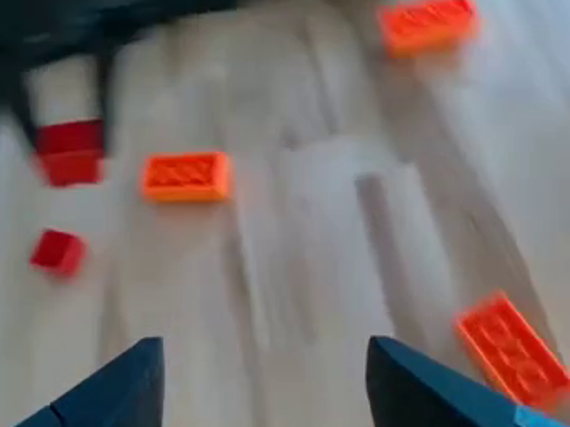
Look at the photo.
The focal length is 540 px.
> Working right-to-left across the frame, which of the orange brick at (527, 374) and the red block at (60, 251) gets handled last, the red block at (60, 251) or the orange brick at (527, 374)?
the red block
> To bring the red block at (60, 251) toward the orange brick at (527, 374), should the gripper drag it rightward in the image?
yes
